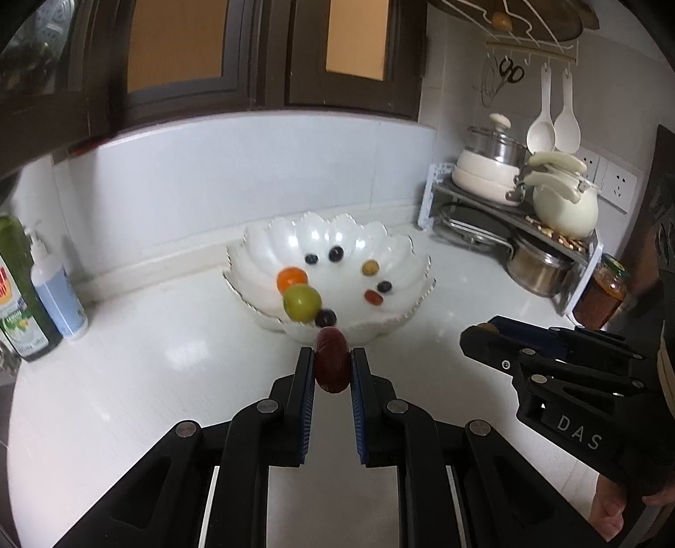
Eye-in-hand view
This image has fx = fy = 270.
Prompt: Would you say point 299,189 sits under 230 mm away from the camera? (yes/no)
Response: no

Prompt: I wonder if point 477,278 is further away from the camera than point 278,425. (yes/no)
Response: yes

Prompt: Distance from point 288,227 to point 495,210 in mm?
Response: 397 mm

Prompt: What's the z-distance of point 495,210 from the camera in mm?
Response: 454 mm

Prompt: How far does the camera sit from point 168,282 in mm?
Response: 397 mm

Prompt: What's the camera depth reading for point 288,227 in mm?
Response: 454 mm

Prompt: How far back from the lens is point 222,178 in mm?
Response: 386 mm

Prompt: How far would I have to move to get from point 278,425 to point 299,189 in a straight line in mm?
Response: 456 mm

